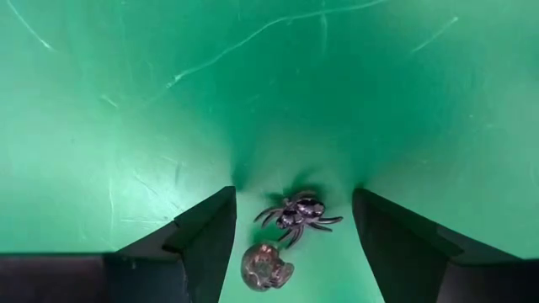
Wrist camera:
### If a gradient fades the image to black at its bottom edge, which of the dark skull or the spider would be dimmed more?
the dark skull

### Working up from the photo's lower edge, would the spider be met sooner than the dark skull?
no

